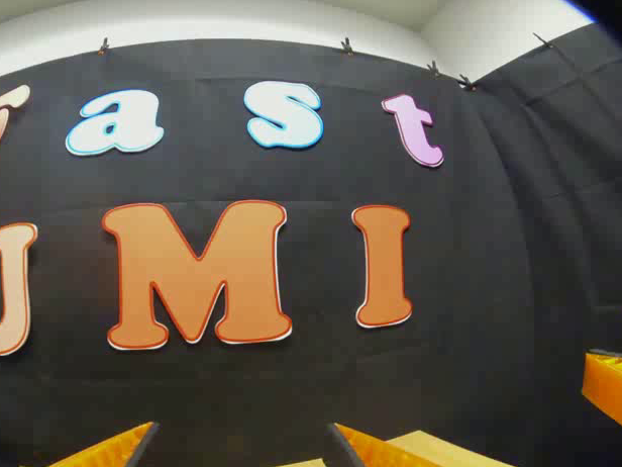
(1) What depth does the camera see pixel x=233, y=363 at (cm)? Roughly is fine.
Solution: 64 centimetres.
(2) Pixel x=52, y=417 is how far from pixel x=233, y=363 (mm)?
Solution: 496 millimetres.
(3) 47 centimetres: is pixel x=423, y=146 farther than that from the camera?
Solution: Yes.
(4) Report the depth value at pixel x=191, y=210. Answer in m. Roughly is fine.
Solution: 0.69 metres.
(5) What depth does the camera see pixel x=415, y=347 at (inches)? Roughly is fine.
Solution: 32 inches.
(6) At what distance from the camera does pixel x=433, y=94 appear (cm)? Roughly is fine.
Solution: 105 centimetres.
